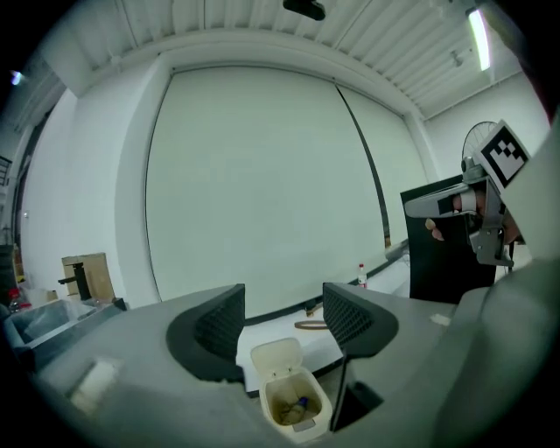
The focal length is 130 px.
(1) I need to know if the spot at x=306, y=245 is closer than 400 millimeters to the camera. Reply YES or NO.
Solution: NO.
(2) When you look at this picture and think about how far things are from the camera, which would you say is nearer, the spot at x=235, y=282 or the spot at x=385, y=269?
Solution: spot at x=235, y=282
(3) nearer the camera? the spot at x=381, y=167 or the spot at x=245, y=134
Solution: spot at x=245, y=134
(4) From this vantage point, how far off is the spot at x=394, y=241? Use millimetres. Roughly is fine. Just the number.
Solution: 1056
